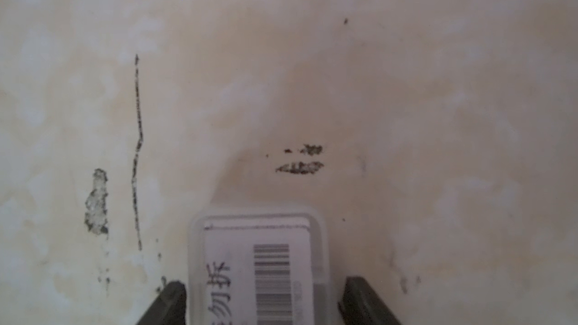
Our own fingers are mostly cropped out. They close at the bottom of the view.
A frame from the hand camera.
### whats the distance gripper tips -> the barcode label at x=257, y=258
0.018 m.

